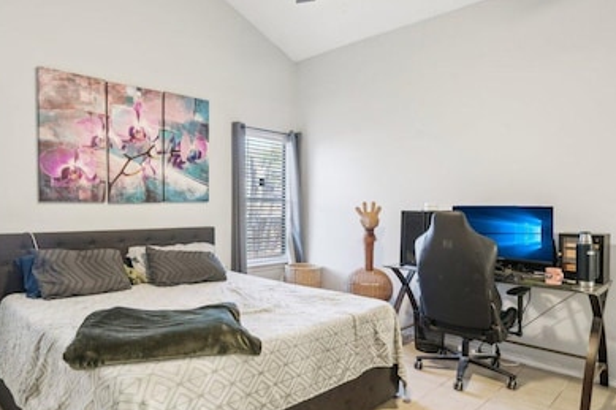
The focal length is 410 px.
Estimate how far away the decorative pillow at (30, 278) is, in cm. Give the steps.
Endpoints: (25, 253), (32, 298)
True size ≈ 32.7 cm
Size in pixels = √((32 - 25)² + (298 - 253)²) = 46 px
Depth = focal length × true size / size in pixels = 410 × 32.7 / 46 = 291.5 cm
